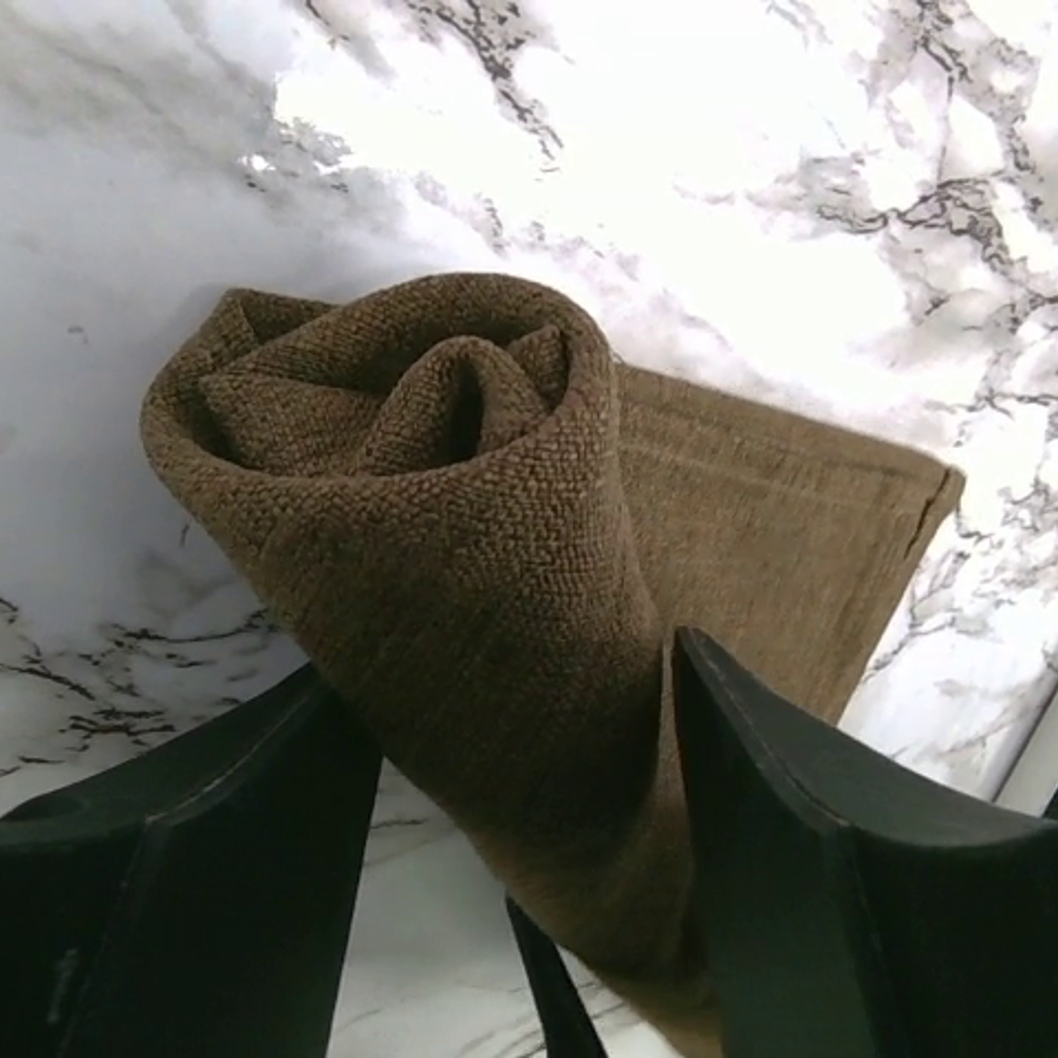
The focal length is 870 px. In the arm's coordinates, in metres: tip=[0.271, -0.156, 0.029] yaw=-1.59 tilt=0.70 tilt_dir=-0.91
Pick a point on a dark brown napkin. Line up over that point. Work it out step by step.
Dark brown napkin: at (479, 512)
Spot straight below the gripper: (528, 648)
Offset right in the picture ≈ -0.023 m
Offset up in the picture ≈ 0.043 m
Picture right, in the arm's axes = (cos(yaw), sin(yaw)) = (cos(-1.59), sin(-1.59)) = (-0.019, -1.000)
Picture up, in the arm's axes = (-sin(yaw), cos(yaw)) = (1.000, -0.019)
Move = offset right × picture right + offset up × picture up = -0.023 × (-0.019, -1.000) + 0.043 × (1.000, -0.019) = (0.043, 0.022) m
Goal = tip + move = (0.271, -0.156) + (0.043, 0.022) = (0.314, -0.134) m
Distance to move = √(0.043² + 0.022²) = 0.048 m
Lined up before the move (within 0.02 m)? 0.048 ≥ 0.02, so no
